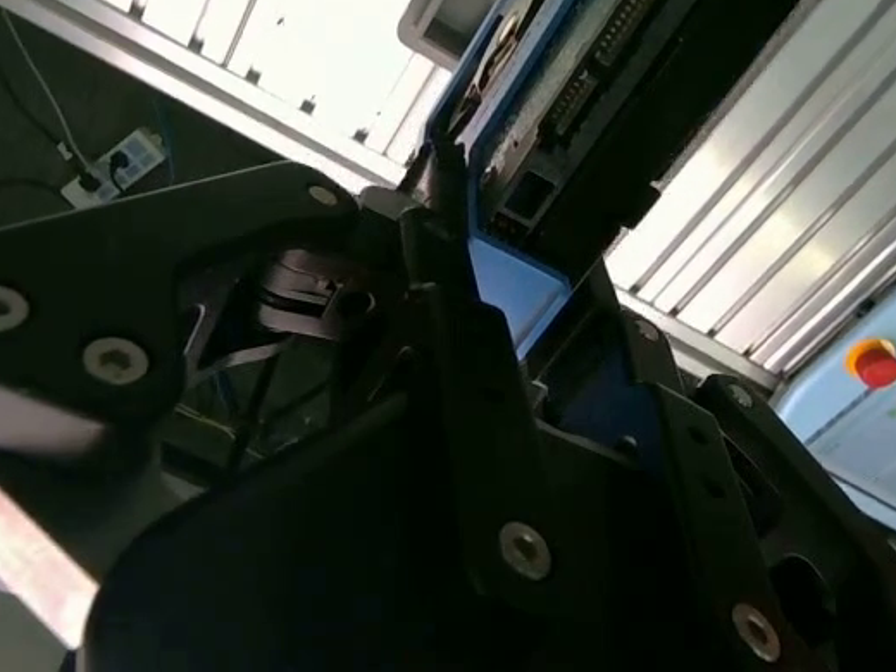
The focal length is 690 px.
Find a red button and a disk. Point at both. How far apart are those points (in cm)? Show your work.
Red button: pixel (874, 362), depth ≈ 49.9 cm
Disk: pixel (603, 40), depth ≈ 10.7 cm
Difference in the image plane ≈ 30.3 cm
Depth difference = 49.9 − 10.7 = 39.2 cm
Straight-line distance = √(difference in the image plane² + depth difference²) = √(30.3² + 39.2²) = 49.5 cm
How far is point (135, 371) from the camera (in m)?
0.066
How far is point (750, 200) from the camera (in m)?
0.491
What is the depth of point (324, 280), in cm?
10.6
